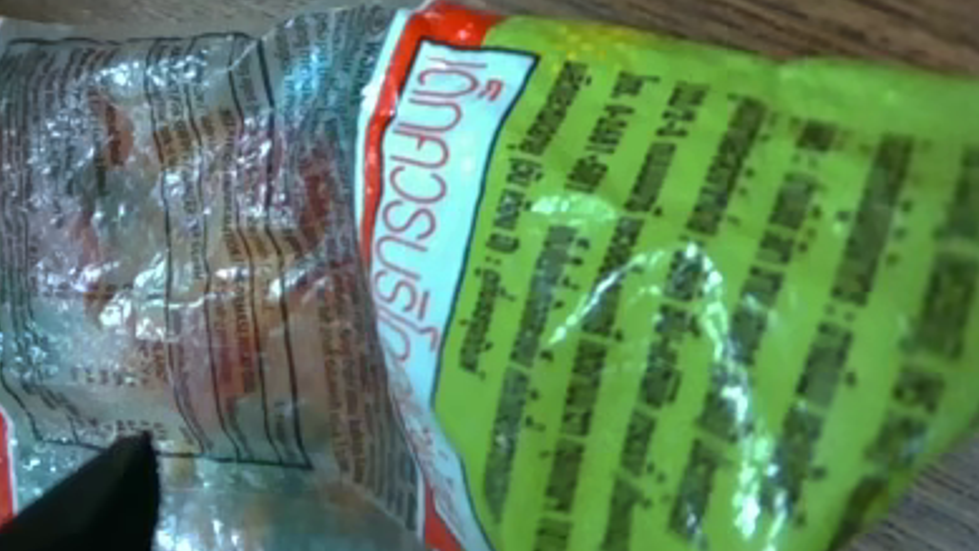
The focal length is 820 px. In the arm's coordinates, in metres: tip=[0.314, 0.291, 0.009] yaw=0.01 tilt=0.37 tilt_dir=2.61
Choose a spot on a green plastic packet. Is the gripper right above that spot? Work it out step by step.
Green plastic packet: pixel (565, 295)
Where the gripper would land: (442, 399)
Gap right in the picture ≈ 0.020 m
Gap up in the picture ≈ 0.032 m
Picture right, in the arm's axes = (cos(yaw), sin(yaw)) = (cos(0.01), sin(0.01)) = (1.000, 0.010)
Picture up, in the arm's axes = (-sin(yaw), cos(yaw)) = (-0.010, 1.000)
Move = gap right * picture right + gap up * picture up = 0.020 * (1.000, 0.010) + 0.032 * (-0.010, 1.000) = (0.020, 0.032) m
Target = tip + move = (0.314, 0.291) + (0.020, 0.032) = (0.334, 0.323) m
Distance to move = sqrt(0.020^2 + 0.032^2) = 0.038 m
Lined up (within 0.02 m)? 0.038 >= 0.02, so no
